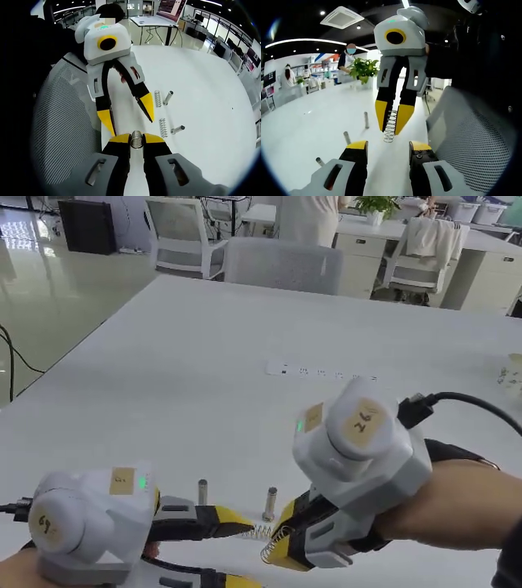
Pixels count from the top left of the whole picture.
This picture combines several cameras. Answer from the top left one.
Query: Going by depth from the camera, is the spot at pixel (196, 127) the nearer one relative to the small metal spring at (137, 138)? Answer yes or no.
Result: No
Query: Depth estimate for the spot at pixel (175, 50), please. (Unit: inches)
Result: The camera is 16.9 in from the spot at pixel (175, 50).
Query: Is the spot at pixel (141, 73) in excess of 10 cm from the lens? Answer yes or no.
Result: Yes
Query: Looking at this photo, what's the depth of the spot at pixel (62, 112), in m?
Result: Estimated at 0.142 m.
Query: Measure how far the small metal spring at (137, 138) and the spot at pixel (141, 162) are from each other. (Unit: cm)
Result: Straight line: 12.1 cm.
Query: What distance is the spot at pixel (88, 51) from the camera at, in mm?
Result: Looks like 96 mm.
